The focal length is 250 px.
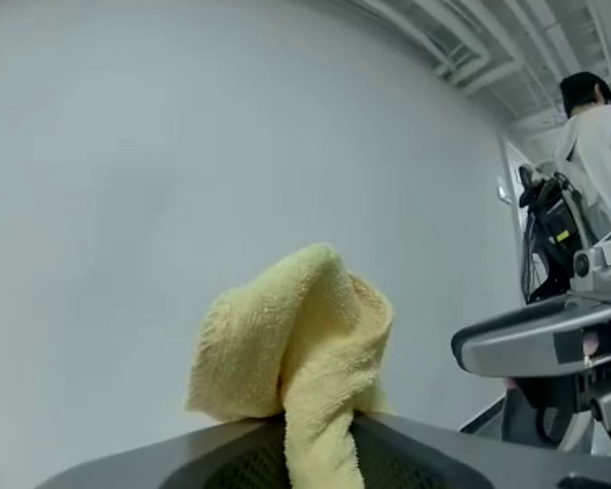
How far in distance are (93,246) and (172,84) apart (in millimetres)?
551

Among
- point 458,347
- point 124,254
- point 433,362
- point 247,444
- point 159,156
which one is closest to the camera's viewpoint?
point 247,444

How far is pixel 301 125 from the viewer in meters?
0.872

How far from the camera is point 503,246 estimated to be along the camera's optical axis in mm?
1386

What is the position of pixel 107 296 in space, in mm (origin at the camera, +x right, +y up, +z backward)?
(-501, -111, -524)

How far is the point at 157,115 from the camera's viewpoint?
0.672 m

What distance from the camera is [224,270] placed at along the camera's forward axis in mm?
664

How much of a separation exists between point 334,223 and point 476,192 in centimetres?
107.2

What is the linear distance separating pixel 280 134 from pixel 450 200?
0.899 m

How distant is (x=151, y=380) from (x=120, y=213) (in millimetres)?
439

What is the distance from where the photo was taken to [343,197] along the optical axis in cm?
88.0

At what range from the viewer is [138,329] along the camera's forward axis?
53.8 centimetres

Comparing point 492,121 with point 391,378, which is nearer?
point 391,378

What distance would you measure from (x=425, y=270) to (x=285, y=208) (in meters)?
0.653

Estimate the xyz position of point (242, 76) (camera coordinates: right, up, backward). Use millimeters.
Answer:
(-224, 604, -818)

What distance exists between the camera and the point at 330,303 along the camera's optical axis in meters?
0.098

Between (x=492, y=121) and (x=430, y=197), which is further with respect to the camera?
(x=492, y=121)

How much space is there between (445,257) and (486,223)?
0.542 meters

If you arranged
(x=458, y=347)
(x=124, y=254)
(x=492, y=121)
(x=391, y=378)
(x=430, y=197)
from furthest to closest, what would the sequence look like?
(x=492, y=121)
(x=430, y=197)
(x=391, y=378)
(x=124, y=254)
(x=458, y=347)

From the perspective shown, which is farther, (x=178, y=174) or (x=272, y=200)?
(x=272, y=200)

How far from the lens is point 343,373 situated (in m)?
0.085

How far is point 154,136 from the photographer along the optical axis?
25.84 inches

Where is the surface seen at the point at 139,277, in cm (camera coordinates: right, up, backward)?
(-42.4, -7.0, -57.0)
